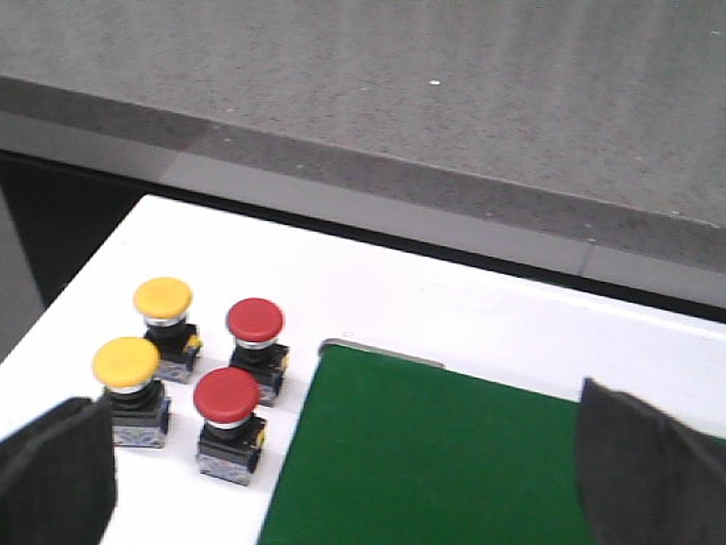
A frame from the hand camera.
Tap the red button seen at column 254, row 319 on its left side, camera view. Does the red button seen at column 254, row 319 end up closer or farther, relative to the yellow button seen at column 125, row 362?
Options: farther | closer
farther
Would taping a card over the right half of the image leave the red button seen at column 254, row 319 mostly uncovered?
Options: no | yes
yes
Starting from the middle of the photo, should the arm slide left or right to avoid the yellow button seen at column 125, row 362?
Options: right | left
right
